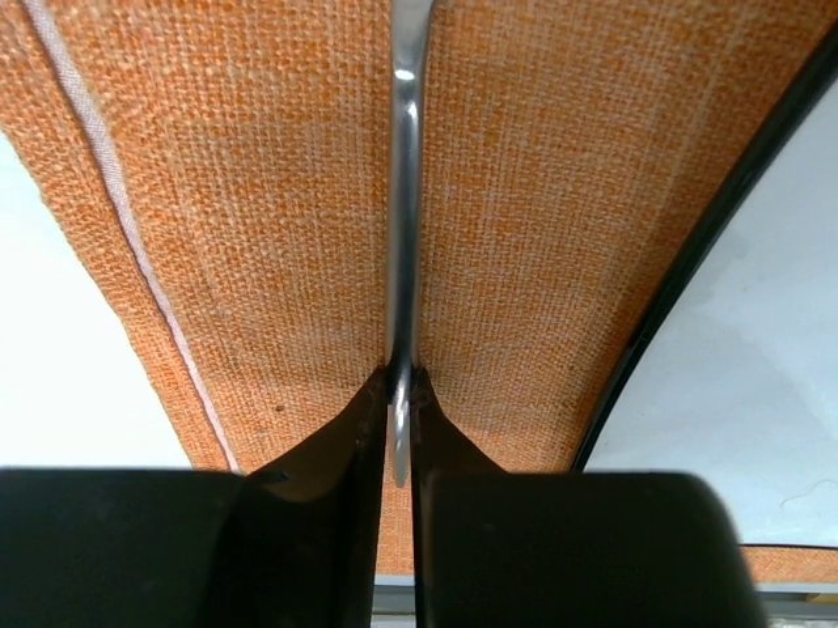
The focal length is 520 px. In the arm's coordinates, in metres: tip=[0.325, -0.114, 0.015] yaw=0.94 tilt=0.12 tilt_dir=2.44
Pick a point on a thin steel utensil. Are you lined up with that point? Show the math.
Thin steel utensil: at (414, 26)
Spot straight below the gripper: (398, 376)
Offset right in the image ≈ 0.005 m
Offset up in the image ≈ 0.093 m
Image right, in the arm's axes = (cos(yaw), sin(yaw)) = (cos(0.94), sin(0.94)) = (0.590, 0.808)
Image up, in the arm's axes = (-sin(yaw), cos(yaw)) = (-0.808, 0.590)
Move = offset right × image right + offset up × image up = 0.005 × (0.590, 0.808) + 0.093 × (-0.808, 0.590) = (-0.072, 0.059) m
New position = tip + move = (0.325, -0.114) + (-0.072, 0.059) = (0.253, -0.055) m
Length of the move = √((-0.072)² + 0.059²) = 0.093 m
Lined up (within 0.02 m)? 0.093 ≥ 0.02, so no
